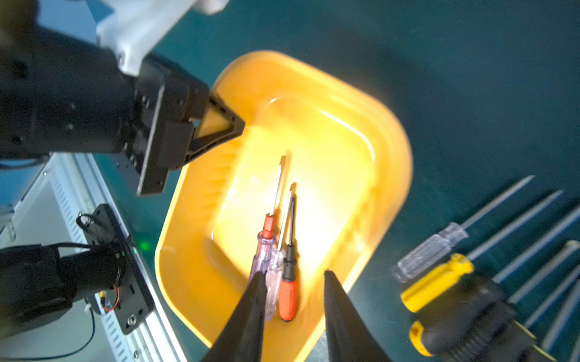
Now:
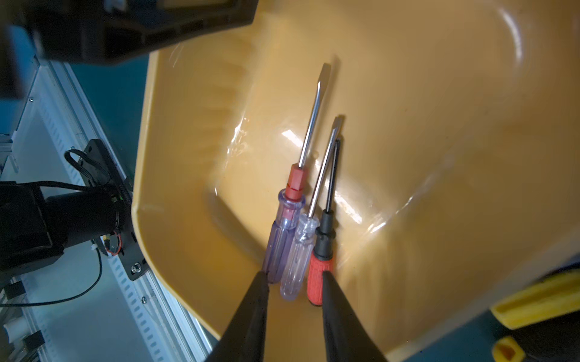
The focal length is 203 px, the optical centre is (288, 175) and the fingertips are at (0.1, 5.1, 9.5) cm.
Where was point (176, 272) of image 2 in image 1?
[179, 301]
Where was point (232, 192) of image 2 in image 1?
[224, 237]
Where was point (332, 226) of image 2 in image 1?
[294, 255]
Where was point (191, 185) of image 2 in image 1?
[195, 232]
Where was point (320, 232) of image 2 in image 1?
[285, 261]
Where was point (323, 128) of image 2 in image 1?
[284, 191]
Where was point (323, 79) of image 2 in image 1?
[282, 163]
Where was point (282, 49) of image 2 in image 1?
[259, 143]
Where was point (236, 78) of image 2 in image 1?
[231, 160]
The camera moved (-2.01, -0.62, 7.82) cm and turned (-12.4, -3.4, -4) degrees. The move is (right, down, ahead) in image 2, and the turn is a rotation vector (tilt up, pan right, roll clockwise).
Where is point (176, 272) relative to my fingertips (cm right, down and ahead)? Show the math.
Match in image 1: (179, 301)
Lens distortion: small, but non-square pixels can throw off triangulation
Depth by eye ~ 14.6 cm
Right of the camera ~ -8.1 cm
Down from the camera ~ 6.5 cm
From the fingertips = (right, down, depth) - fingertips = (-8.1, 6.5, 14.6) - (0.1, 5.1, 9.5) = (-8.2, 1.4, 5.1) cm
Between the fingers? no
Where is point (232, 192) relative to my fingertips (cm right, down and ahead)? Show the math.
Match in image 1: (224, 237)
Lens distortion: small
Without the rotation = (224, 237) rotated by (12.4, 3.4, 4) degrees = (237, 187)
Disparity in x = 237 - 232 = 5 px, too small to triangulate
Depth by eye ~ 18.5 cm
Right of the camera = (x - centre x) * depth / focal length = (232 - 288) * 18.5 / 203 = -5.1 cm
Down from the camera = (y - centre y) * depth / focal length = (192 - 175) * 18.5 / 203 = 1.5 cm
From the fingertips = (right, down, depth) - fingertips = (-5.1, 1.5, 18.5) - (0.1, 5.1, 9.5) = (-5.2, -3.6, 9.0) cm
Between the fingers? no
